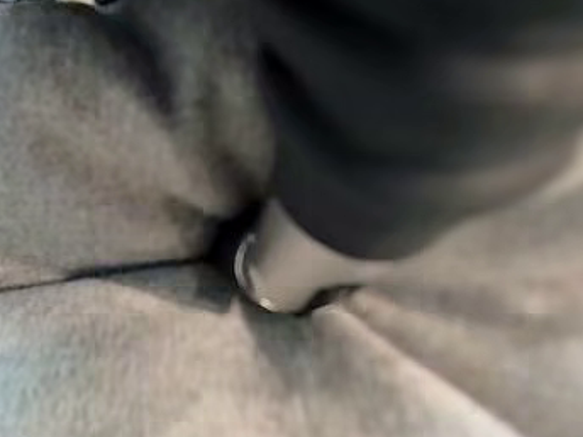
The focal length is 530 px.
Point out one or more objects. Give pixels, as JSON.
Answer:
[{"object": "cloth", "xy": [0, 331]}]

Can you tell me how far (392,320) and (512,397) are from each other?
0.02m

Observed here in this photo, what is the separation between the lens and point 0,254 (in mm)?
76

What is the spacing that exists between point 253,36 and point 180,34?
1.2 cm

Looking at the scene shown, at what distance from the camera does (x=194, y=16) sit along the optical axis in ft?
0.24

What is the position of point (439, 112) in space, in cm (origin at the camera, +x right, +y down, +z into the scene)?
(1.6, -1.1, 6.0)

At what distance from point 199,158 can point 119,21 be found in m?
0.02

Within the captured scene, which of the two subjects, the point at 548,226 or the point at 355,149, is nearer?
the point at 355,149

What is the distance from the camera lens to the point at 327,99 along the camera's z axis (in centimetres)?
6.3

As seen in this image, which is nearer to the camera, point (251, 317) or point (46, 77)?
point (46, 77)

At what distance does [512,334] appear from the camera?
98 millimetres

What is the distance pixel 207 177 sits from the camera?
0.08 meters

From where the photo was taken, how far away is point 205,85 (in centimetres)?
7.4

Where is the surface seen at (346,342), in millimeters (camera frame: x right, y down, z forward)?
(9, 22, 95)

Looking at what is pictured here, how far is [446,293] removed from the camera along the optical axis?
0.315ft

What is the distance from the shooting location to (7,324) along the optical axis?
7.9 cm

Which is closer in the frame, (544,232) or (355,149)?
(355,149)
